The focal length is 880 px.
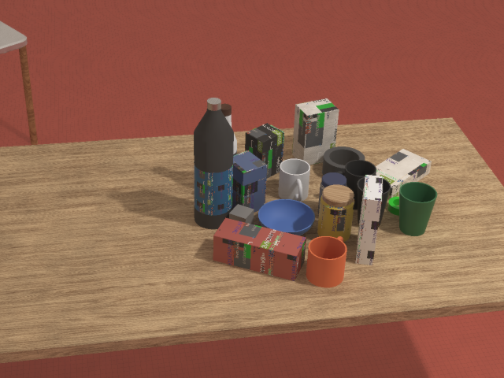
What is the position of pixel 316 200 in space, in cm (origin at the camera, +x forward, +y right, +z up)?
(212.7, 15.6, -2.8)

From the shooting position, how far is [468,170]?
2.261 metres

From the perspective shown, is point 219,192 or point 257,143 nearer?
point 219,192

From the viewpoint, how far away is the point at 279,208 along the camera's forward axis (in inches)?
81.03

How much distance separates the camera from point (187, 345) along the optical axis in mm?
2620

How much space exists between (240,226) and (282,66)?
2.386 m

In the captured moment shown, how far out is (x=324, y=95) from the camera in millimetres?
3965

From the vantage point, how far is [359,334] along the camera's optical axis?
8.804ft

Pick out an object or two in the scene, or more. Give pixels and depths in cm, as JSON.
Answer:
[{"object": "bottle", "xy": [213, 167], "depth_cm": 192.1}]

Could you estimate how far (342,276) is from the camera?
186.5cm

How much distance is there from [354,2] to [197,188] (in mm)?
3175

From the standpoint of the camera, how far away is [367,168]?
210.9cm

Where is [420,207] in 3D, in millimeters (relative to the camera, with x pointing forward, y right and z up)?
(1959, 378, -41)

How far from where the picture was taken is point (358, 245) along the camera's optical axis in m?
1.900

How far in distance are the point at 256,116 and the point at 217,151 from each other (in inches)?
75.05

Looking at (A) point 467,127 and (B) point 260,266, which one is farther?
(A) point 467,127

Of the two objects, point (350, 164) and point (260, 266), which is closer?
point (260, 266)

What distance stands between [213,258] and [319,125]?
490 millimetres
